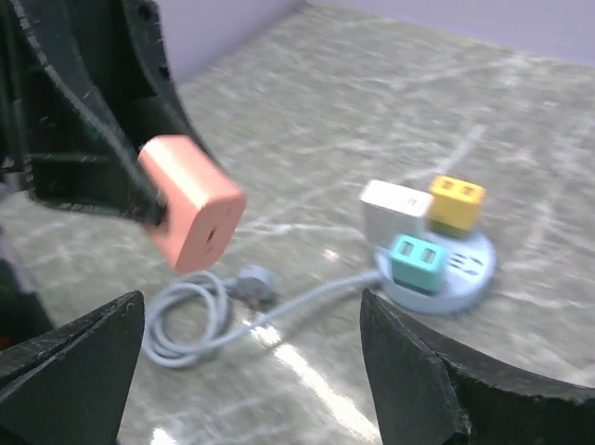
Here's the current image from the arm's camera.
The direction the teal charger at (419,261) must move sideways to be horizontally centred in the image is left.
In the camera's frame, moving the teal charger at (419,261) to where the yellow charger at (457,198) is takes 43mm to the right, 53mm up and 28mm forward.
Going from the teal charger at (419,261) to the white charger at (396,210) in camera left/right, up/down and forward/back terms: 11mm to the left, 42mm up and 23mm forward.
